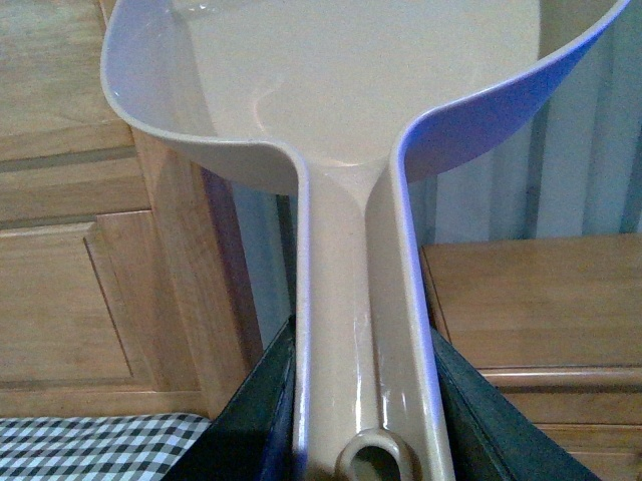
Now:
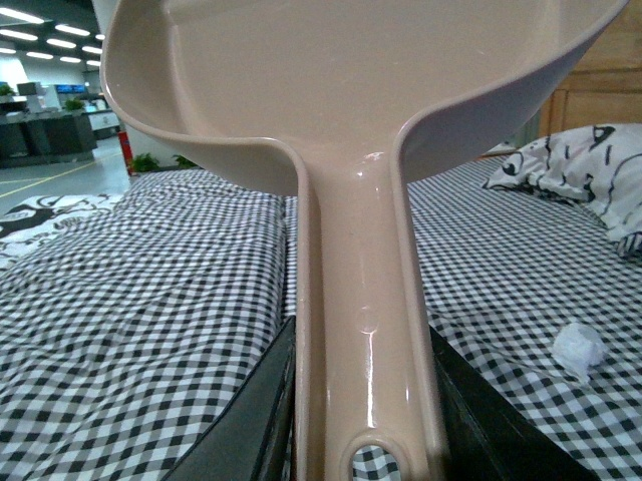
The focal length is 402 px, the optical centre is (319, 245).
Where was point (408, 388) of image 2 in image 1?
moved
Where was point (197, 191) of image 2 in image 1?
hidden
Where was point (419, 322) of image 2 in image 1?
moved
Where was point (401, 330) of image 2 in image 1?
moved
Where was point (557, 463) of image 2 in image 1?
on the gripper
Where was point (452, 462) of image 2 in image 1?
on the gripper
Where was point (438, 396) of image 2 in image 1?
on the gripper
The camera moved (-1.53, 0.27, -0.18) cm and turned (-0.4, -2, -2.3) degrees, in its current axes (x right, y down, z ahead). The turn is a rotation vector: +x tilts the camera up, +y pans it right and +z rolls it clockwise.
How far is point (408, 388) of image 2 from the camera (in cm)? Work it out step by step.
Same point in image 1: it moved, so can't triangulate
Depth ≈ 7.9 cm
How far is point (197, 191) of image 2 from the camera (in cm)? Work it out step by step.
Same point in image 1: hidden, so can't triangulate
Depth ≈ 119.2 cm
